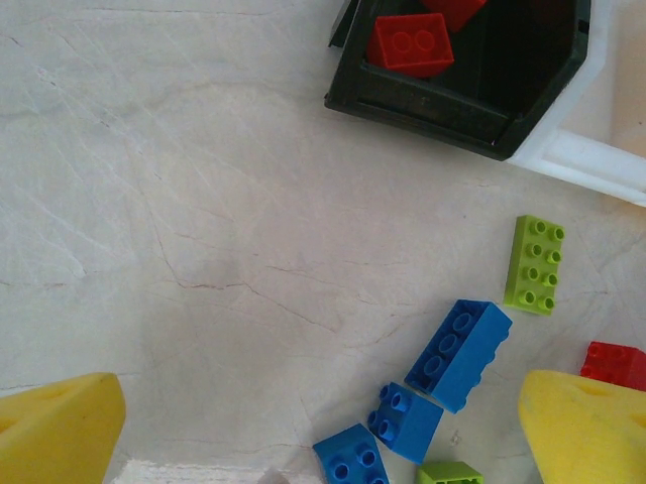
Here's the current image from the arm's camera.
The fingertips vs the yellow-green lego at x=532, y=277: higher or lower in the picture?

Lower.

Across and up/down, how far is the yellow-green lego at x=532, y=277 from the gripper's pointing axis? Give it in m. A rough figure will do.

Right by 0.14 metres, down by 0.06 metres.

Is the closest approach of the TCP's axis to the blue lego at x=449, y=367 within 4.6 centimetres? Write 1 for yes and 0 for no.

0

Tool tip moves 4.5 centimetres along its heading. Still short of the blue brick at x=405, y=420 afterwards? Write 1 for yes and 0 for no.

1

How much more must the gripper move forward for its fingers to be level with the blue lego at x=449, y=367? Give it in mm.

Roughly 97 millimetres.

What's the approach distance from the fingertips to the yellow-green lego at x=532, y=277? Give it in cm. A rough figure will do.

Roughly 16 centimetres.

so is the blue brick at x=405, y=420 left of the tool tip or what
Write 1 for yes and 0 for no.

0

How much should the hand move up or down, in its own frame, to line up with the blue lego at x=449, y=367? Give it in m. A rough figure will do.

Down by 0.08 metres.

